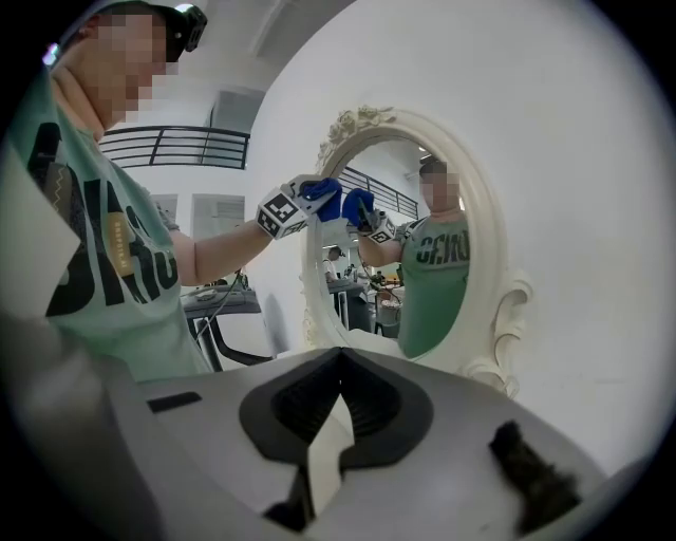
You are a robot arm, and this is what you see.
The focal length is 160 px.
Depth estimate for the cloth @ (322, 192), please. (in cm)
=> 34.3 cm
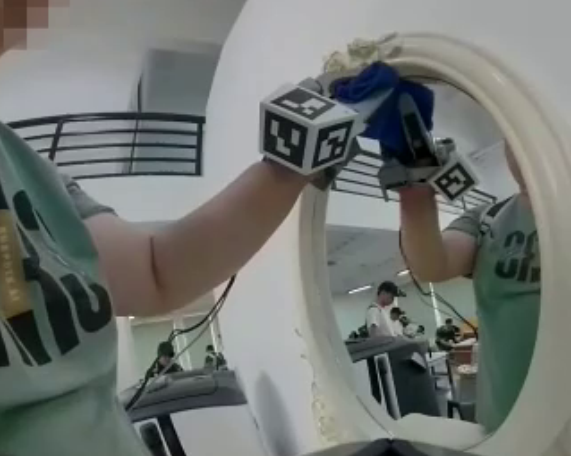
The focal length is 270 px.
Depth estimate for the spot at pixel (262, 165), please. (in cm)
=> 36.0 cm
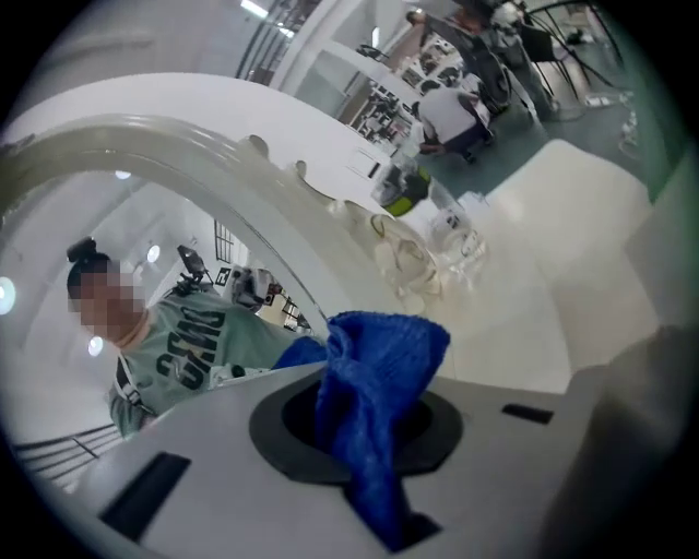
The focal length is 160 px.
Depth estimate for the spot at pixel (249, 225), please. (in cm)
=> 12.6 cm
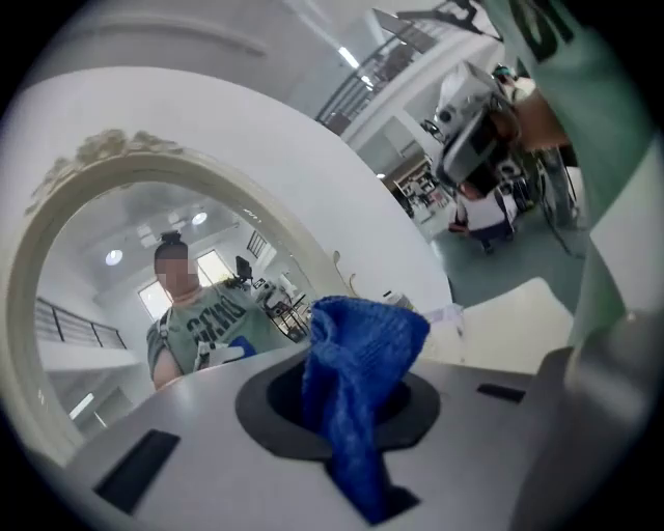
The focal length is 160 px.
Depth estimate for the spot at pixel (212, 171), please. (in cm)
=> 21.2 cm
